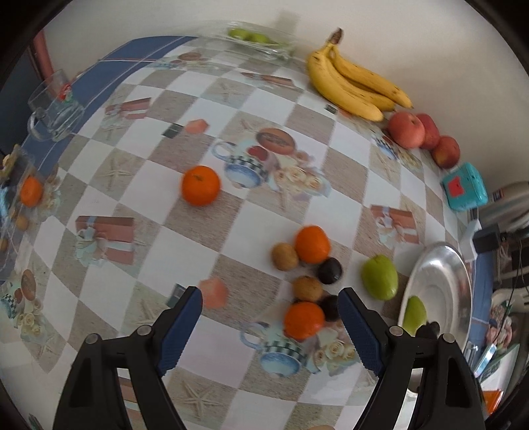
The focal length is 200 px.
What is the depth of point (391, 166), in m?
0.27
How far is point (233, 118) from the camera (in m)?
0.23
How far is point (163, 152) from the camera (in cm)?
20.5
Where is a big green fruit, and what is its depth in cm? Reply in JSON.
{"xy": [379, 272], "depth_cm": 18.1}
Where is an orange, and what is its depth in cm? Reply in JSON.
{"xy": [313, 245], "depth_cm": 17.7}
